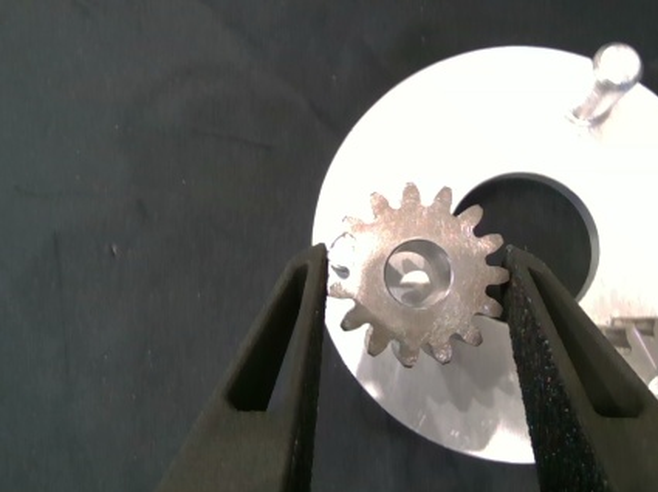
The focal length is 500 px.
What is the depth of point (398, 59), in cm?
17.6
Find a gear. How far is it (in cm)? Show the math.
Pixel: (431, 304)
Endpoints: (415, 361), (422, 205)
Apparent span = √((422 - 415)² + (361 - 205)²) = 156 px
Physical span ≈ 3.5 cm
Depth = focal length × physical span / apparent span = 500 × 3.5 / 156 = 11.2 cm
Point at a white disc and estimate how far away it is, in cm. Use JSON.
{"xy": [469, 124], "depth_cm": 16.8}
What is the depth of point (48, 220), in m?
0.175
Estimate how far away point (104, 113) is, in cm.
17.7
